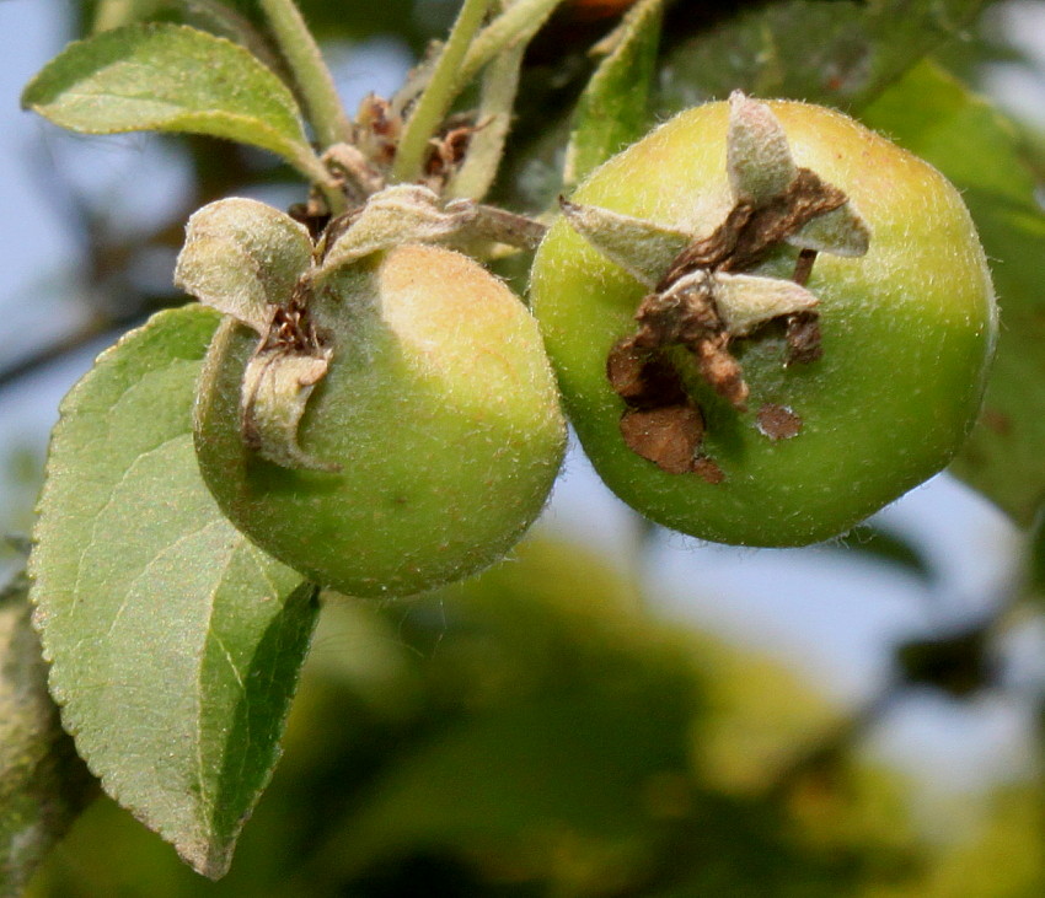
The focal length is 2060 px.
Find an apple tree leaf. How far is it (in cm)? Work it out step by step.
Pixel: (162, 601)
Opposite edges: (118, 345), (212, 876)
Size in the image = √((212 - 118)² + (876 - 345)²) = 539 px
Real size ≈ 3.4 cm
Depth = focal length × real size / size in the image = 2060 × 3.4 / 539 = 13.0 cm
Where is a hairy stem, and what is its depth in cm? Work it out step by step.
Pixel: (489, 127)
Opposite edges: (467, 198), (516, 44)
Size in the image = √((516 - 467)² + (198 - 44)²) = 162 px
Real size ≈ 1.2 cm
Depth = focal length × real size / size in the image = 2060 × 1.2 / 162 = 15.3 cm
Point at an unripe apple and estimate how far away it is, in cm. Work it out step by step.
Pixel: (760, 367)
Opposite edges: (535, 272), (985, 371)
Size in the image = √((985 - 535)² + (371 - 272)²) = 461 px
Real size ≈ 2.7 cm
Depth = focal length × real size / size in the image = 2060 × 2.7 / 461 = 12.1 cm
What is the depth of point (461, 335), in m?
0.117
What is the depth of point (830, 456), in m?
0.119
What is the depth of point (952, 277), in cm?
11.9
